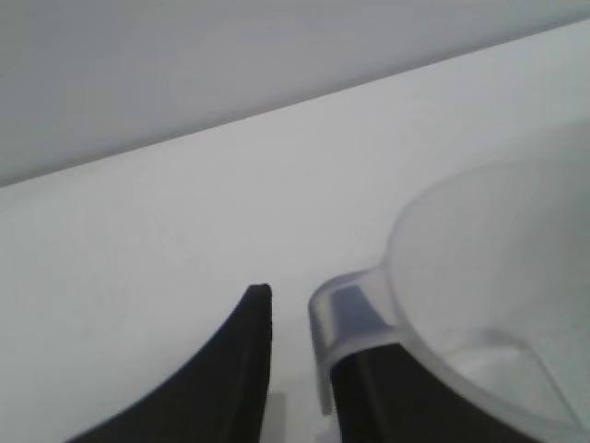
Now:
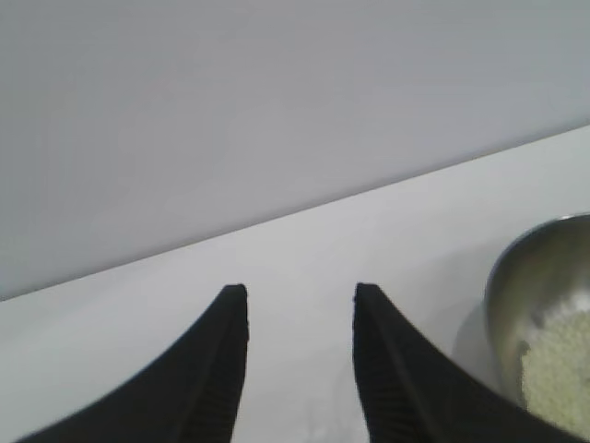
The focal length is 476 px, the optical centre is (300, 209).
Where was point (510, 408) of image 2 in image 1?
on the gripper
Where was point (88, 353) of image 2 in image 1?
out of view
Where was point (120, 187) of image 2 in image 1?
[47, 36]
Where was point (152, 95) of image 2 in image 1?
out of view
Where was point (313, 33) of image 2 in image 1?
out of view
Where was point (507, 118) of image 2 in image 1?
out of view
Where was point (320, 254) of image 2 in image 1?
[359, 144]
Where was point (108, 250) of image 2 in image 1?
[45, 152]
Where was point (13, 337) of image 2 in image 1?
out of view
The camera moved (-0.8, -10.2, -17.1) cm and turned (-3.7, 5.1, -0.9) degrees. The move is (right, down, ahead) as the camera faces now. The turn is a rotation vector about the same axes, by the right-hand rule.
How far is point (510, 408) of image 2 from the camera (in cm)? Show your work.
In image 1: it moves with the camera, so can't triangulate
Depth by eye ≈ 7.1 cm
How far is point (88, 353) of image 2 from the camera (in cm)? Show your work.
In image 1: out of view, so can't triangulate
Depth by eye ≈ 40.7 cm
